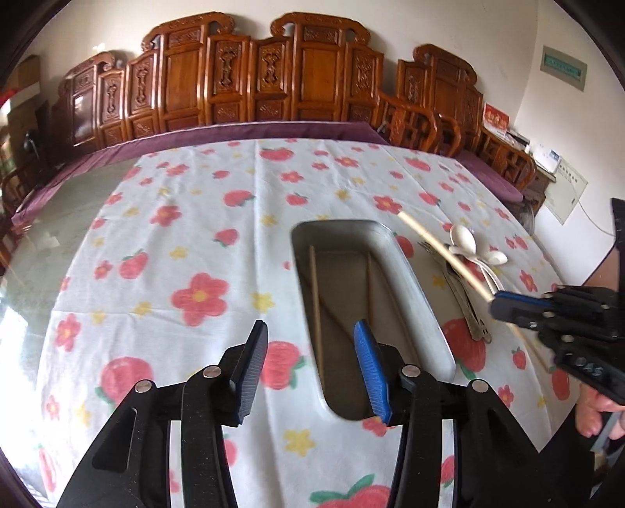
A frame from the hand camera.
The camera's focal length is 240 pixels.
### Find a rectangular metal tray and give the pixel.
413,281

